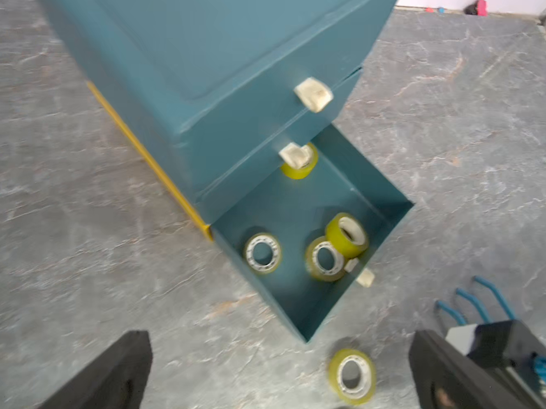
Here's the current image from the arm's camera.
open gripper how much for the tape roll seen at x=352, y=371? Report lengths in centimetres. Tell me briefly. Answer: Roughly 4.8 centimeters.
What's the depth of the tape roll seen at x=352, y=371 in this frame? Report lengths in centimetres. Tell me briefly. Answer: Looks like 29.4 centimeters.
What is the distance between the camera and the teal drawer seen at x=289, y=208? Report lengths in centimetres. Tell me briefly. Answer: Around 34.8 centimeters.
